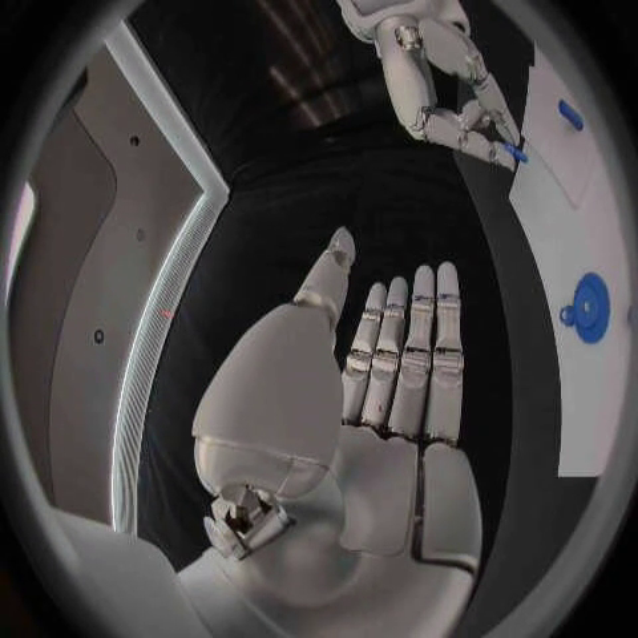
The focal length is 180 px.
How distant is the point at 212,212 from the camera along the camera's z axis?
5.875ft

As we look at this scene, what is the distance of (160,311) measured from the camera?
1.418 meters

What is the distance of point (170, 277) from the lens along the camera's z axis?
1500 mm

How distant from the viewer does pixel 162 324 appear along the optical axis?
4.704 feet

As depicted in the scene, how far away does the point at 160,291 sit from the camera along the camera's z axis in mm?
1420

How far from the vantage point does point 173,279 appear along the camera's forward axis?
152.2cm

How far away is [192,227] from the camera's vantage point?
1.637 metres
